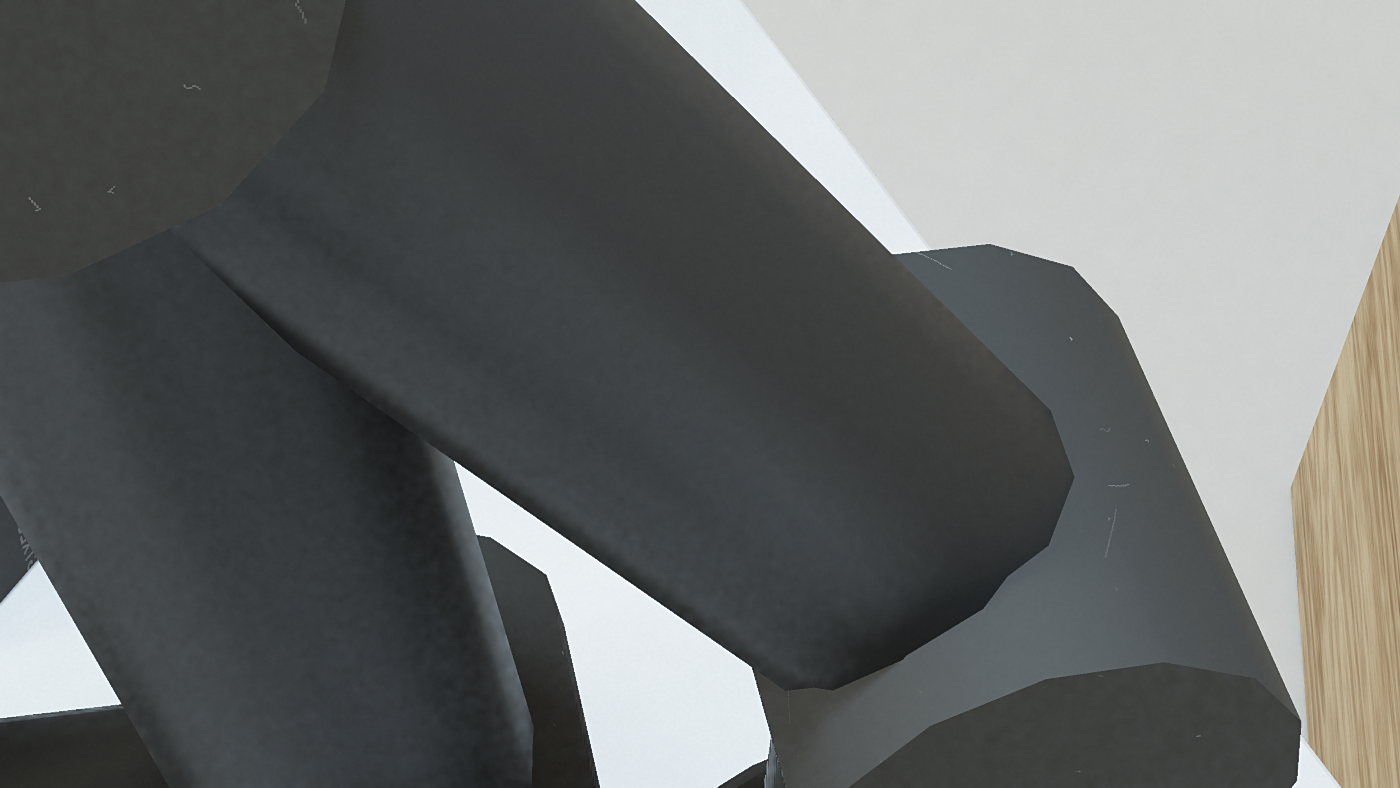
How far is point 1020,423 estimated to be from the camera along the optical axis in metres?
0.301

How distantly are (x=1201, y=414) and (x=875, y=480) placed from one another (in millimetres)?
1245

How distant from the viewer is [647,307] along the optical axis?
24.7cm

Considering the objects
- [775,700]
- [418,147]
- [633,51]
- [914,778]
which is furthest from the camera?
[775,700]

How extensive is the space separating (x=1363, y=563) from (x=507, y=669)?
985 millimetres

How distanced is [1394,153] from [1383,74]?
8.3 cm

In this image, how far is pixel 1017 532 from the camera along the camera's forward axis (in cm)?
29.9

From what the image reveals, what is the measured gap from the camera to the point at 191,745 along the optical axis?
0.305 meters

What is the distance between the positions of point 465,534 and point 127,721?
79mm

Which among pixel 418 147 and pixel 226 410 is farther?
pixel 226 410

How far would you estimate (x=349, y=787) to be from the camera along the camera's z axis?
0.315 metres

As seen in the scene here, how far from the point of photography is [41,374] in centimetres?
24.0

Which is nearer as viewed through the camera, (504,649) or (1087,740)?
(1087,740)

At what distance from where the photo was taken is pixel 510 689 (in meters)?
0.343

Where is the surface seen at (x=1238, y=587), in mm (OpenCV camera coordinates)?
(71, 26, 323)

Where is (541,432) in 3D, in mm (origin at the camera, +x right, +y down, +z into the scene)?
(-17, 4, 255)

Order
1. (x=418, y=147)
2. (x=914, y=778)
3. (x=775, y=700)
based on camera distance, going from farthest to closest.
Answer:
(x=775, y=700)
(x=914, y=778)
(x=418, y=147)

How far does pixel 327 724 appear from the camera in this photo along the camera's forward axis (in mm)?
301

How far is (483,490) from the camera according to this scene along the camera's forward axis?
0.516 meters

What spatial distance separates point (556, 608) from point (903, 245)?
7.84 inches

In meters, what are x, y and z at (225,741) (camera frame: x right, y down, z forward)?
(-0.059, 0.043, 0.302)

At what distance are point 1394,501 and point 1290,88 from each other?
565 millimetres
